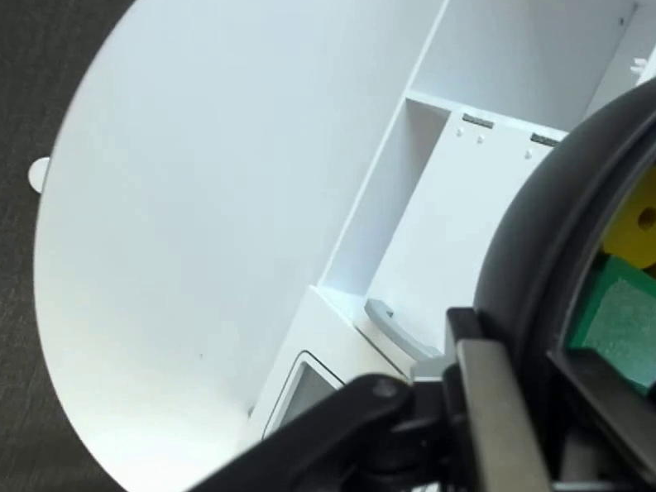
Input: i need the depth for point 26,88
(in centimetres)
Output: 131.7 cm
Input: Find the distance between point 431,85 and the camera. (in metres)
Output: 0.666 m
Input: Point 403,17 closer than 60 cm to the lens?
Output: No
